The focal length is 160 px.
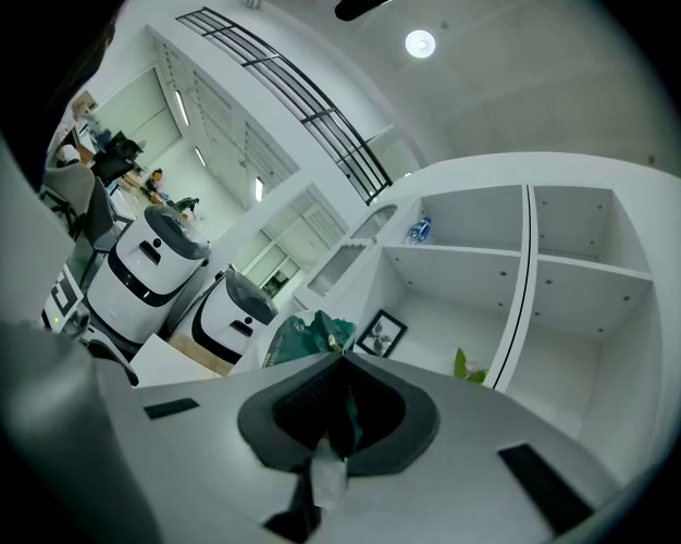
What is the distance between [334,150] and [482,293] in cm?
256.7

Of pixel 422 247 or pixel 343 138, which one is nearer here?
pixel 422 247

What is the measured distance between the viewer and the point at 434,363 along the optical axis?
39.2 centimetres

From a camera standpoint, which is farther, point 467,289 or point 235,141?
point 235,141

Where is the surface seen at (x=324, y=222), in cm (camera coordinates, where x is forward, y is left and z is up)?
(278.9, 27.5, 86.0)

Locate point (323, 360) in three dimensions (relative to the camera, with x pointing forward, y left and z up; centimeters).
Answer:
(9.5, 1.1, -5.5)

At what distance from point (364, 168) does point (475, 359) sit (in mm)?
2804

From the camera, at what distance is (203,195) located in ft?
14.489

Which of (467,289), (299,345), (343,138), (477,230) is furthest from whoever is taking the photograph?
(343,138)

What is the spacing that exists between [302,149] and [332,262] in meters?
1.827

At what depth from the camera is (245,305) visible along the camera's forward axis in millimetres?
1001

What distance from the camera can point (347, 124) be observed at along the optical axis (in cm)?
206.2

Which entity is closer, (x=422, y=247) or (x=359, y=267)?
(x=422, y=247)

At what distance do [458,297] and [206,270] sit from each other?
6.309ft

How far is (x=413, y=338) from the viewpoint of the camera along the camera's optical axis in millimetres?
488

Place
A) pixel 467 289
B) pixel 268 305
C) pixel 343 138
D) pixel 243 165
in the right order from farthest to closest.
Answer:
1. pixel 243 165
2. pixel 343 138
3. pixel 268 305
4. pixel 467 289

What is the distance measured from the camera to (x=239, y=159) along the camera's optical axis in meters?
2.453

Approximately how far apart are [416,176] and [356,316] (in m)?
2.211

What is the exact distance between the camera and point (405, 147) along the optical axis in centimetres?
275.6

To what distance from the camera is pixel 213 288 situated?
1.041 meters

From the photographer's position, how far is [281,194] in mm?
1675

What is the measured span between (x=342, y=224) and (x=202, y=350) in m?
1.974

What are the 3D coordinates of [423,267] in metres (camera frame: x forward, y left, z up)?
(0.467, -0.252, 0.015)
